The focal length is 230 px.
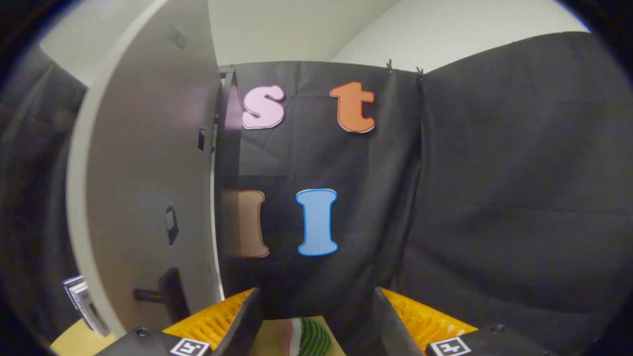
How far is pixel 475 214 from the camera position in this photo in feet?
1.989

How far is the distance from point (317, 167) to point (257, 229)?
15.06 inches

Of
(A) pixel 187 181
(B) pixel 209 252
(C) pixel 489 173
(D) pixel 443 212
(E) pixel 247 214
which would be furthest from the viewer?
(E) pixel 247 214

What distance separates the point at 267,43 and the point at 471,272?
280.7 cm

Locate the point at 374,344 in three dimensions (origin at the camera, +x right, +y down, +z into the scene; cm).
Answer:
(30.8, 102.3, 90.9)

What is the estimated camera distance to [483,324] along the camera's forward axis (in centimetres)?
43.6

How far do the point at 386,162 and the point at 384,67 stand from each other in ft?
1.928

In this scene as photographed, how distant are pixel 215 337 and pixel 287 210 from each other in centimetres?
85.6

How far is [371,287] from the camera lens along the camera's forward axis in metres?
0.922

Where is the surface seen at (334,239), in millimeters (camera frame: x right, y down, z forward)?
(72, 289, 924)

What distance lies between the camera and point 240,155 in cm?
92.7

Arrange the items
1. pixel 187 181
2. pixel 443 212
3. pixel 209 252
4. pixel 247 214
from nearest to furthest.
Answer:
1. pixel 187 181
2. pixel 209 252
3. pixel 443 212
4. pixel 247 214

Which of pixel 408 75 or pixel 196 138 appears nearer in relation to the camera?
pixel 196 138

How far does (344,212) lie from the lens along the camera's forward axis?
92.9cm

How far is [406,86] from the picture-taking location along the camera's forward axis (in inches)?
36.62

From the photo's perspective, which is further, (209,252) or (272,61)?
(272,61)

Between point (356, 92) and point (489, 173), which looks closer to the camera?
point (489, 173)

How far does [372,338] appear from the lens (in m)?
0.918

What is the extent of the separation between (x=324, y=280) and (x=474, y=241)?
64.3 centimetres

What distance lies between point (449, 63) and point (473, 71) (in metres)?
0.152

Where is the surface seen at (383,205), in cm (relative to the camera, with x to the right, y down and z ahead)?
(27.1, 12.6, 90.2)

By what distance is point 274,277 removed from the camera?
2.983 feet

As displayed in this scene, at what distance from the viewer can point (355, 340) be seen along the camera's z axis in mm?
923
